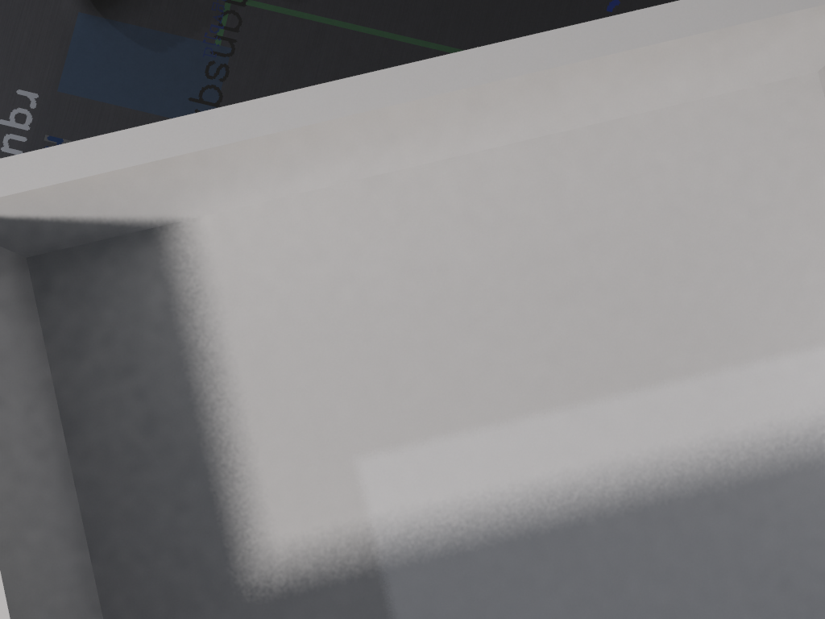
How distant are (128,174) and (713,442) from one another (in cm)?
15.8

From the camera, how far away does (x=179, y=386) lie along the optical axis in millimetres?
319

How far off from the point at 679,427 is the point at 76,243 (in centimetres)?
15.9

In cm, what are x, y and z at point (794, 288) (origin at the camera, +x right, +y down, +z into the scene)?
(9.7, -0.5, 32.2)

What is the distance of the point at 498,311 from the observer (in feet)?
1.05

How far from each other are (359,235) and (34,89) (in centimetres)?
9.3

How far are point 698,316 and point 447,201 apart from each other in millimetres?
70

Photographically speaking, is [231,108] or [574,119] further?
[574,119]

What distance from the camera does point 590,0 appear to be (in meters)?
0.33

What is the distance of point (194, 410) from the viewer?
0.32m

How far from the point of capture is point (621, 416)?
31.9 centimetres

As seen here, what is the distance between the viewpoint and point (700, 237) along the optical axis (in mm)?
323

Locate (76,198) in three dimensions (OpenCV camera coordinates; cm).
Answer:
(-7.2, -2.4, 27.2)

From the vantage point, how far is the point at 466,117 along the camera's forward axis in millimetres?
284

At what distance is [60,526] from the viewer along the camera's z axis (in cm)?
29.6

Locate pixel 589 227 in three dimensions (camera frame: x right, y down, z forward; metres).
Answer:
(0.045, -0.021, 0.323)

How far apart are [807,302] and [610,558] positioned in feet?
0.27

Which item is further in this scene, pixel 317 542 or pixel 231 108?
pixel 317 542

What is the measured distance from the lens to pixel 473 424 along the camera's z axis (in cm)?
31.8

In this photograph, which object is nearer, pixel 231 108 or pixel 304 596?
pixel 231 108
